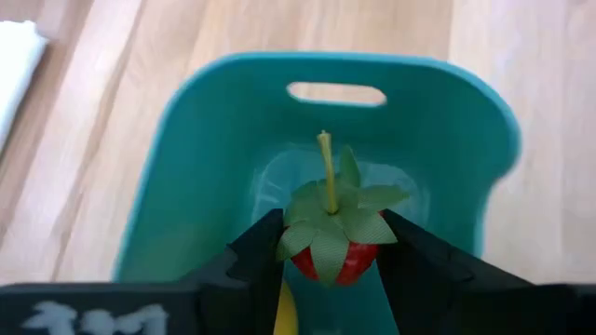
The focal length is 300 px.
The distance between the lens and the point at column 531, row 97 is 13.0 centimeters.
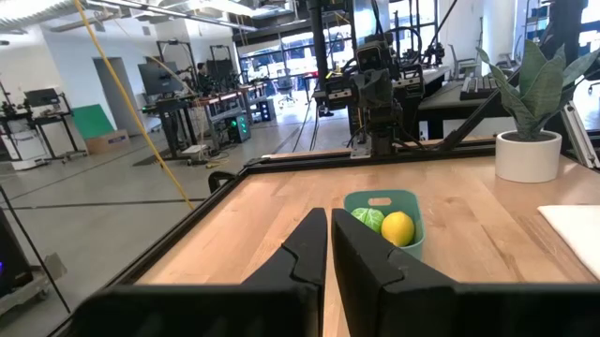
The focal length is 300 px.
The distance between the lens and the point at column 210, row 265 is 45.6 centimeters.
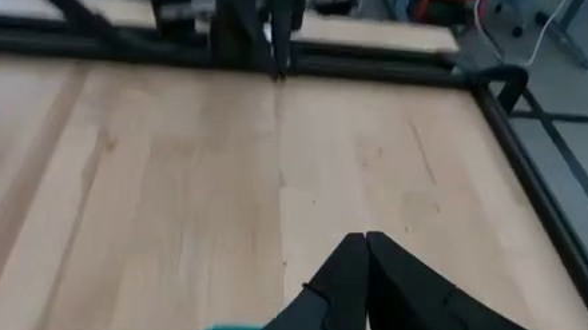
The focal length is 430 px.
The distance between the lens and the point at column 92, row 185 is 44.2 centimeters.
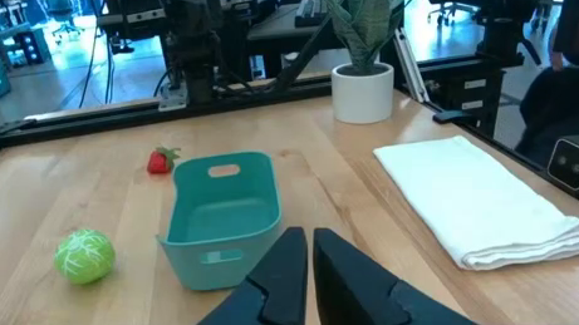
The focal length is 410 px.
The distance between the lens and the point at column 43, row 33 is 458.6 centimeters.
